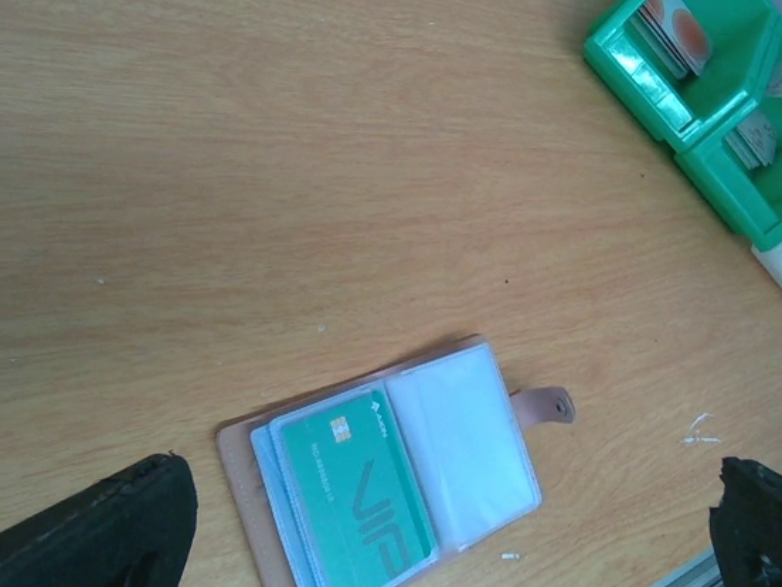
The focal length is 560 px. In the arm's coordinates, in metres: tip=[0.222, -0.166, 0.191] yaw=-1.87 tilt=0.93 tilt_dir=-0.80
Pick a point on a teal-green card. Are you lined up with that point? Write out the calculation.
Teal-green card: at (357, 502)
Where the gripper would land if lowered straight down: (226, 481)
Error right in the picture: about 0.058 m
Error up in the picture: about -0.008 m
Picture right, in the arm's axes = (cos(yaw), sin(yaw)) = (cos(-1.87), sin(-1.87)) = (-0.295, -0.956)
Picture up, in the arm's axes = (-sin(yaw), cos(yaw)) = (0.956, -0.295)
Move = error right * picture right + error up * picture up = 0.058 * (-0.295, -0.956) + (-0.008) * (0.956, -0.295) = (-0.025, -0.053) m
New position = tip + move = (0.222, -0.166) + (-0.025, -0.053) = (0.197, -0.219) m
Length of the move = sqrt((-0.025)^2 + (-0.053)^2) = 0.059 m
Lined up (within 0.02 m)? 0.059 >= 0.02, so no
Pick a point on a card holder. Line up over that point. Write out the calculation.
Card holder: at (445, 403)
Where the gripper would land if lowered straight down: (226, 481)
Error right in the picture: about 0.101 m
Error up in the picture: about 0.040 m
Picture right, in the arm's axes = (cos(yaw), sin(yaw)) = (cos(-1.87), sin(-1.87)) = (-0.295, -0.956)
Picture up, in the arm's axes = (-sin(yaw), cos(yaw)) = (0.956, -0.295)
Move = error right * picture right + error up * picture up = 0.101 * (-0.295, -0.956) + 0.040 * (0.956, -0.295) = (0.008, -0.108) m
New position = tip + move = (0.222, -0.166) + (0.008, -0.108) = (0.230, -0.274) m
Length of the move = sqrt(0.008^2 + (-0.108)^2) = 0.108 m
Already lined up (within 0.02 m)? 0.108 >= 0.02, so no
